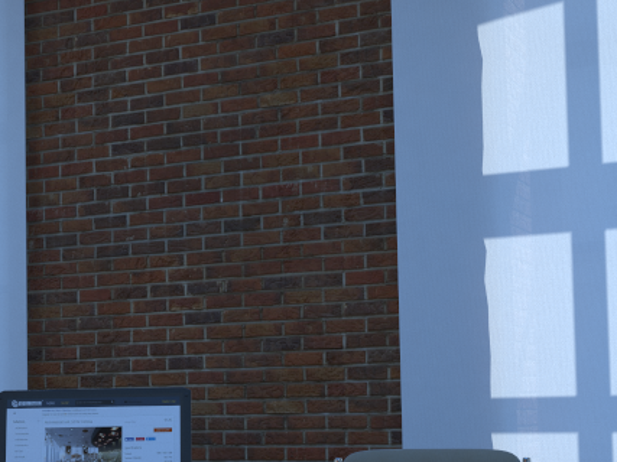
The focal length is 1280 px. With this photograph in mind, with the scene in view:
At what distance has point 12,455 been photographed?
249 centimetres

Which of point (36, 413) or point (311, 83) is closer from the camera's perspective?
point (36, 413)

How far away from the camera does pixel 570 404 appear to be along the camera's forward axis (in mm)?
4818

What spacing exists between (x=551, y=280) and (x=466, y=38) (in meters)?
1.03

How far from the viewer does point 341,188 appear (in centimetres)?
539

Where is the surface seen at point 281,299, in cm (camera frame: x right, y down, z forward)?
(-12, 29, 544)

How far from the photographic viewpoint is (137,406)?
2.53 meters

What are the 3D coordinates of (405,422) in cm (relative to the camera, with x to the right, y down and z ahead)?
(39, 76, 507)

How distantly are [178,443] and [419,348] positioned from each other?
2.66 meters

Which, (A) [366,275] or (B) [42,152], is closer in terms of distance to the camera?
(A) [366,275]

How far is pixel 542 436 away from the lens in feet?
15.9

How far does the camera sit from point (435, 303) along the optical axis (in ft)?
16.7

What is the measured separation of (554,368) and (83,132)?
2.46 meters

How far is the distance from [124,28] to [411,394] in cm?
218

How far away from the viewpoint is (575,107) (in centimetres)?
495

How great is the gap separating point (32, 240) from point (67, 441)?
3.60m

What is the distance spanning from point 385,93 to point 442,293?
0.89 m

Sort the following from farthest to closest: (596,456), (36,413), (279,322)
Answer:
(279,322)
(596,456)
(36,413)

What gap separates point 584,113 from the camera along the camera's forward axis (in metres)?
4.93

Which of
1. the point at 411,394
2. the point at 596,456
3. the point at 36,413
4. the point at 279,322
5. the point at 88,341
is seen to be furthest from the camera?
the point at 88,341

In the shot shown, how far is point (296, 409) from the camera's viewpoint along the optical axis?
5.35 m

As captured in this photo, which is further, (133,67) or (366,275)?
(133,67)

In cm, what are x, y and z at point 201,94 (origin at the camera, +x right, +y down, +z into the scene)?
(-47, -60, 571)
